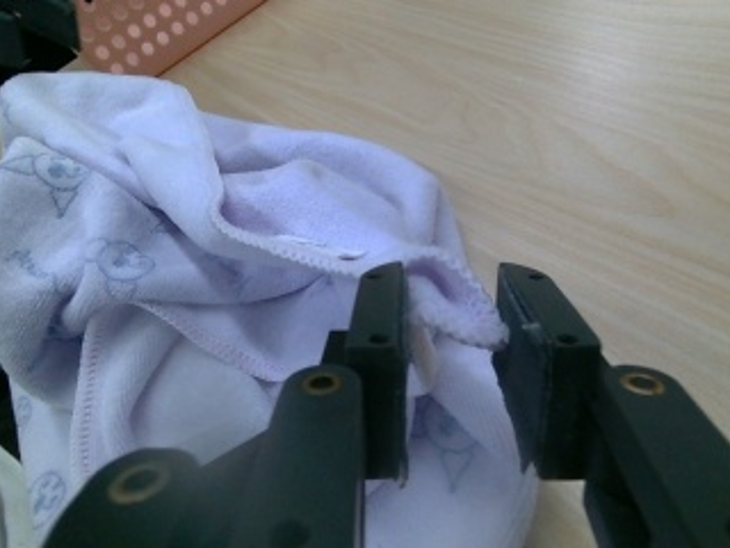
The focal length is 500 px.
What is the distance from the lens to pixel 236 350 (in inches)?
6.69

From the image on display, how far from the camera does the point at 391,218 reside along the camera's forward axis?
16.6 centimetres

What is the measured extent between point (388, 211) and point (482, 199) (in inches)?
2.14

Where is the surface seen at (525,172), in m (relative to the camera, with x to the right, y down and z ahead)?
(0.068, -0.043, 0.205)

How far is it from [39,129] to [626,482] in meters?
0.22

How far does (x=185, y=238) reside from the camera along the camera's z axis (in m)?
0.18

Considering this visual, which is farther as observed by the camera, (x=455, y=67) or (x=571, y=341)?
(x=455, y=67)

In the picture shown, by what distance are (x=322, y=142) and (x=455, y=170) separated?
0.06m

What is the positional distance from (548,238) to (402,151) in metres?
0.09

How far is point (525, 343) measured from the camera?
0.08m

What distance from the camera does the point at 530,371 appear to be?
0.08 metres

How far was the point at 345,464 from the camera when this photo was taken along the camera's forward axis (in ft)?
0.18

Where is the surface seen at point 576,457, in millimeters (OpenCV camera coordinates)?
(34, 29, 76)

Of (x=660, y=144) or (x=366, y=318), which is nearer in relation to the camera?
(x=366, y=318)

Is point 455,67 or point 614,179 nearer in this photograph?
point 614,179

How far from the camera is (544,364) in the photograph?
74 mm

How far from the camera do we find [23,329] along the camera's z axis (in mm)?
174

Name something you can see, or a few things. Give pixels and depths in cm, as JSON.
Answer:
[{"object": "towel", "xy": [450, 313], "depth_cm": 10.2}]
